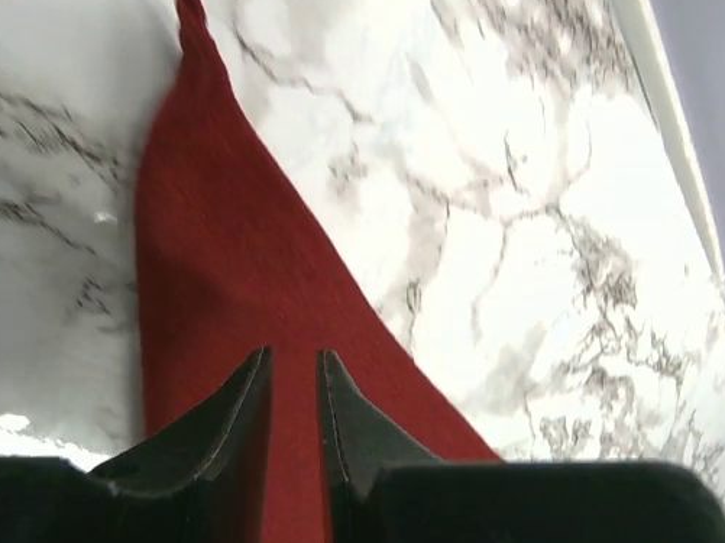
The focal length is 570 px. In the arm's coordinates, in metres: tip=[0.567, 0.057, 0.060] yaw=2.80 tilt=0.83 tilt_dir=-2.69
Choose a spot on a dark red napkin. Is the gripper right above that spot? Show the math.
Dark red napkin: at (242, 272)
Where the gripper would land: (229, 324)
Offset right in the image ≈ 0.005 m
Offset up in the image ≈ 0.017 m
Image right, in the arm's axes = (cos(yaw), sin(yaw)) = (cos(2.80), sin(2.80)) = (-0.942, 0.335)
Image up, in the arm's axes = (-sin(yaw), cos(yaw)) = (-0.335, -0.942)
Move = offset right × image right + offset up × image up = 0.005 × (-0.942, 0.335) + 0.017 × (-0.335, -0.942) = (-0.010, -0.014) m
New position = tip + move = (0.567, 0.057) + (-0.010, -0.014) = (0.557, 0.043) m
Distance to move = √((-0.010)² + (-0.014)²) = 0.017 m
Lined up (within 0.02 m)? 0.017 < 0.02, so yes
